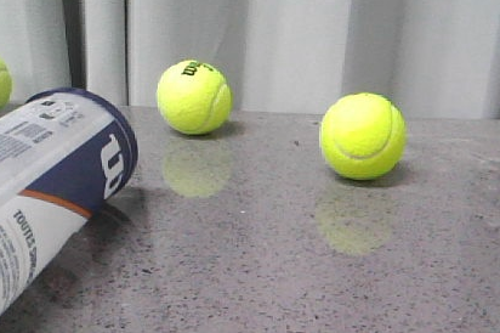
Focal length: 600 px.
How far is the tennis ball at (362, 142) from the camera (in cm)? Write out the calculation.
Real size ≈ 6.5 cm
Edge pixels: (362, 92), (362, 179)
Apparent size = 179 - 92 = 87 px
Distance = focal length × real size / apparent size = 600 × 6.5 / 87 = 44.8 cm
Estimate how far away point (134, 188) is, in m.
0.435
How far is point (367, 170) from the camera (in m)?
0.449
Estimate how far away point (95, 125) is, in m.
0.359
